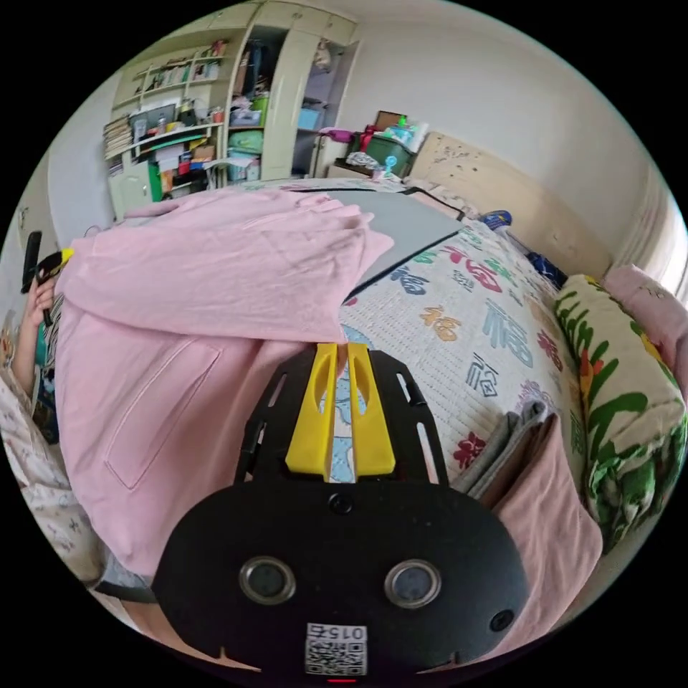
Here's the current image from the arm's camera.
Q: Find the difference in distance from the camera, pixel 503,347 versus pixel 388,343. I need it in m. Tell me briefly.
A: My estimate is 0.066 meters.
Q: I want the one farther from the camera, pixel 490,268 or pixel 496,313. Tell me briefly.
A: Pixel 490,268 sits farther back.
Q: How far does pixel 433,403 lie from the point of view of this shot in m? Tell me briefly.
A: 0.274 meters or so.
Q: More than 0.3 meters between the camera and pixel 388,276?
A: yes
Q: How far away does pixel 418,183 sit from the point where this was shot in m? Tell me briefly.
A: Maybe 1.609 meters.
